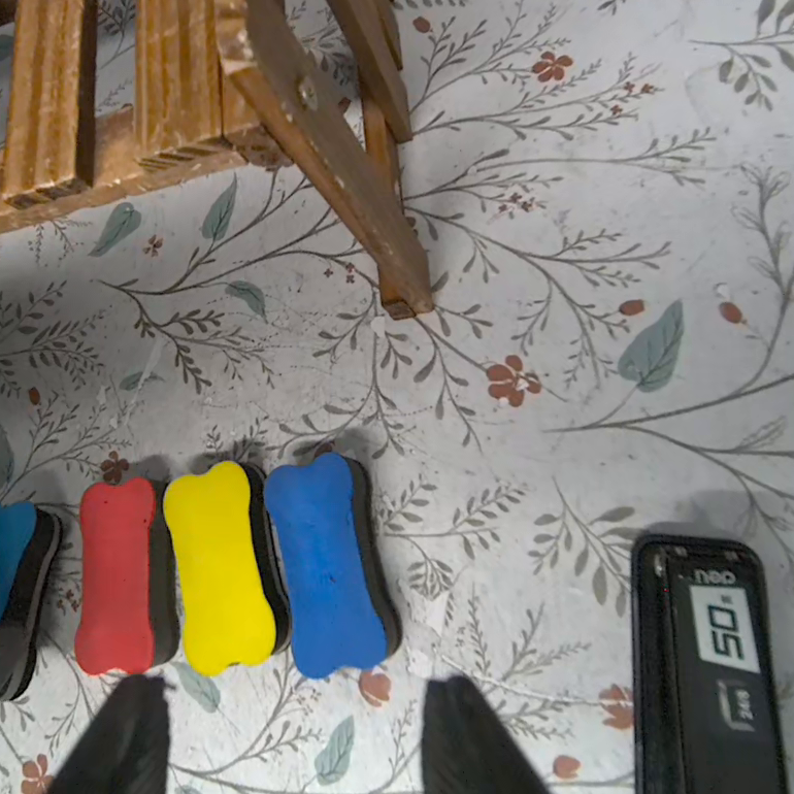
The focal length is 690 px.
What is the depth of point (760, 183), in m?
0.254
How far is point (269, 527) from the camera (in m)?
0.281
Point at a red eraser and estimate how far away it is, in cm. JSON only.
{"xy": [128, 626], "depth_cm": 27.8}
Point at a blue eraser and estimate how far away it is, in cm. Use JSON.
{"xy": [313, 497], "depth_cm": 26.2}
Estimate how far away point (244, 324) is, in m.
0.321
